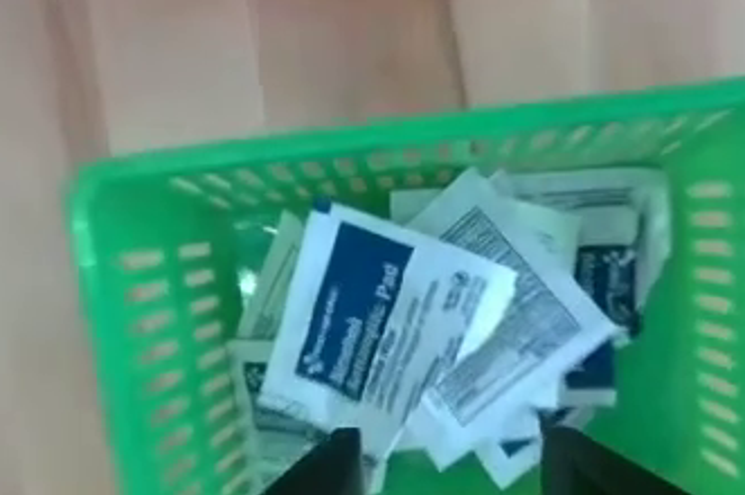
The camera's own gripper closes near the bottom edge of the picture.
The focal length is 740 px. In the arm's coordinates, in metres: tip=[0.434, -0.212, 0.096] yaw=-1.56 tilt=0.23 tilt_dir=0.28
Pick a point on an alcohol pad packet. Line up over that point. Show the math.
Alcohol pad packet: at (395, 291)
Spot straight below the gripper: (459, 393)
Gap right in the image ≈ -0.014 m
Gap up in the image ≈ 0.023 m
Image right, in the arm's axes = (cos(yaw), sin(yaw)) = (cos(-1.56), sin(-1.56)) = (0.011, -1.000)
Image up, in the arm's axes = (-sin(yaw), cos(yaw)) = (1.000, 0.011)
Move = gap right × image right + gap up × image up = -0.014 × (0.011, -1.000) + 0.023 × (1.000, 0.011) = (0.023, 0.014) m
New position = tip + move = (0.434, -0.212) + (0.023, 0.014) = (0.457, -0.198) m
Length of the move = √(0.023² + 0.014²) = 0.027 m
Lined up already (within 0.02 m)? 0.027 ≥ 0.02, so no
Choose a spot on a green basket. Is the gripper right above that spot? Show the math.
Green basket: at (730, 415)
Spot straight below the gripper: (459, 393)
Gap right in the image ≈ 0.070 m
Gap up in the image ≈ -0.009 m
Image right, in the arm's axes = (cos(yaw), sin(yaw)) = (cos(-1.56), sin(-1.56)) = (0.011, -1.000)
Image up, in the arm's axes = (-sin(yaw), cos(yaw)) = (1.000, 0.011)
Move = gap right × image right + gap up × image up = 0.070 × (0.011, -1.000) + (-0.009) × (1.000, 0.011) = (-0.008, -0.070) m
New position = tip + move = (0.434, -0.212) + (-0.008, -0.070) = (0.426, -0.282) m
Length of the move = √((-0.008)² + (-0.070)²) = 0.070 m
Lined up (within 0.02 m)? 0.070 ≥ 0.02, so no
